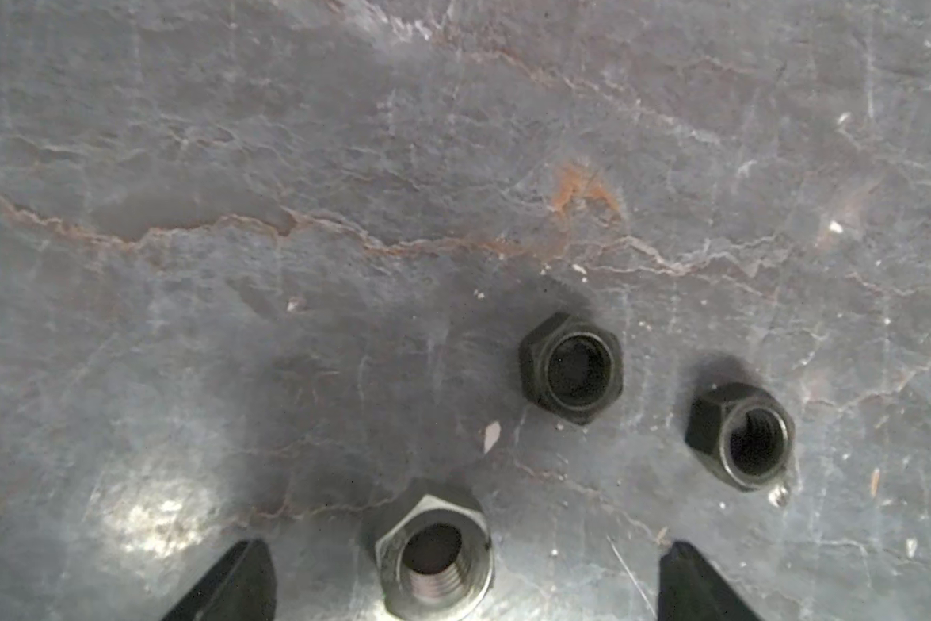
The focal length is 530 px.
<question>Please tell me the depth of the black hexagonal nut near <568, 352> as seen from the camera. A rough figure will do.</question>
<answer>0.12 m</answer>
<question>Can you measure the black hexagonal nut near <568, 352> to the silver nut near <430, 523>? A rough figure will do.</question>
<answer>0.05 m</answer>
<question>Before I pick it up, is the black hexagonal nut near <568, 352> wider than 0.035 m?</question>
<answer>No</answer>
